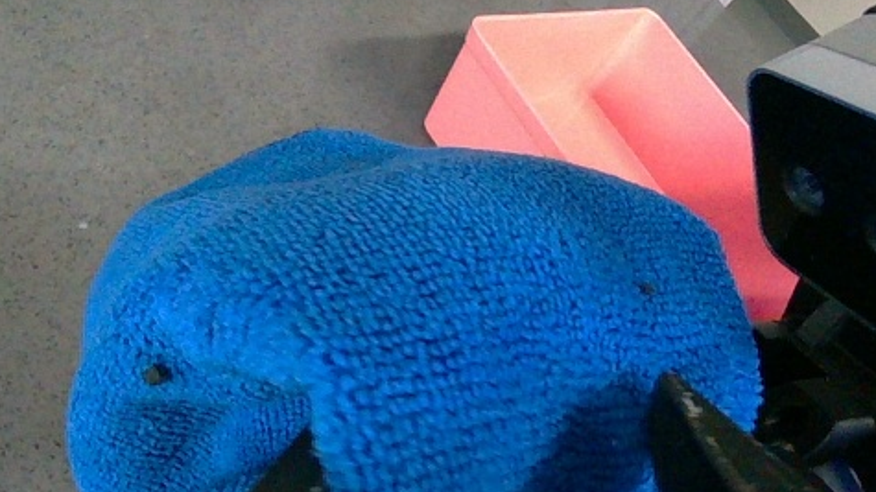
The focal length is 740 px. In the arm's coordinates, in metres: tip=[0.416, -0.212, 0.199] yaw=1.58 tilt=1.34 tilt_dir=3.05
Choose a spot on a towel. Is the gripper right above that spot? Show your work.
Towel: at (404, 293)
Where the gripper would land: (504, 401)
Gap right in the picture ≈ -0.022 m
Gap up in the picture ≈ -0.001 m
Picture right, in the arm's axes = (cos(yaw), sin(yaw)) = (cos(1.58), sin(1.58)) = (-0.009, 1.000)
Picture up, in the arm's axes = (-sin(yaw), cos(yaw)) = (-1.000, -0.009)
Move = gap right × picture right + gap up × picture up = -0.022 × (-0.009, 1.000) + (-0.001) × (-1.000, -0.009) = (0.001, -0.022) m
Goal = tip + move = (0.416, -0.212) + (0.001, -0.022) = (0.417, -0.234) m
Distance to move = √(0.001² + (-0.022)²) = 0.022 m
Lined up (within 0.02 m)? 0.022 ≥ 0.02, so no
